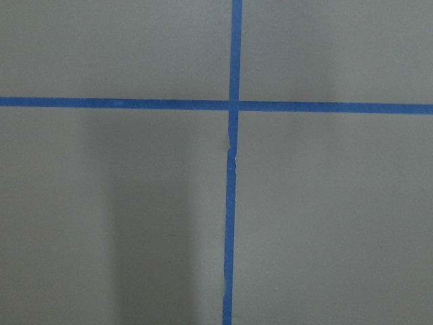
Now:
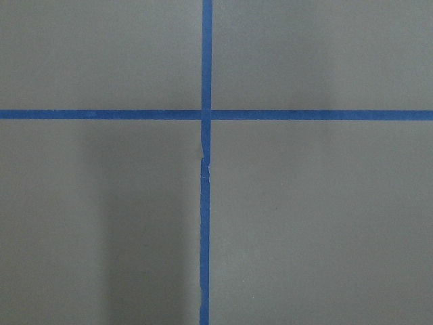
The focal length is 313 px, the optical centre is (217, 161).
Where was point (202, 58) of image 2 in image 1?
[231, 48]
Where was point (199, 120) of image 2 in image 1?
[227, 111]
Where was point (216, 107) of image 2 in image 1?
[244, 98]
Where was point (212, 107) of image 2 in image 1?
[240, 98]
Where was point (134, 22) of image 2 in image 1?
[163, 10]
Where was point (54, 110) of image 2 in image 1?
[80, 99]
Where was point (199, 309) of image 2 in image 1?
[222, 299]
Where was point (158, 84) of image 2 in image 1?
[186, 73]
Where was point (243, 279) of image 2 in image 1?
[267, 270]
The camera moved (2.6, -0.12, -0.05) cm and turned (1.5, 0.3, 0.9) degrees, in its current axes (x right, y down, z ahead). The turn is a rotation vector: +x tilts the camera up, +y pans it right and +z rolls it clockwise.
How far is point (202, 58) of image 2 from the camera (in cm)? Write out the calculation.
Same point in image 1: (231, 48)
Lens distortion: small
With the camera's turn undone = (231, 48) rotated by (-1.5, -0.3, -0.9) degrees = (228, 57)
Parallax in x = 228 − 202 = 26 px
Pixels from centre = 228 − 217 = 11 px
Depth = (focal length × move right − pixels from centre × move ahead) ÷ parallax = (313 × 2.6 − 11 × (-0.05)) ÷ 26 = (813.8 − (-0.55)) ÷ 26 = 814.35 ÷ 26 = 31.3 cm
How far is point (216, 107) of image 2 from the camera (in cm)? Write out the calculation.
Same point in image 1: (244, 98)
Lens distortion: small
With the camera's turn undone = (244, 98) rotated by (-1.5, -0.3, -0.9) degrees = (241, 106)
Parallax in x = 241 − 216 = 25 px
Pixels from centre = 241 − 217 = 24 px
Depth = (focal length × move right − pixels from centre × move ahead) ÷ parallax = (313 × 2.6 − 24 × (-0.05)) ÷ 25 = (813.8 − (-1.2)) ÷ 25 = 815 ÷ 25 = 32.6 cm
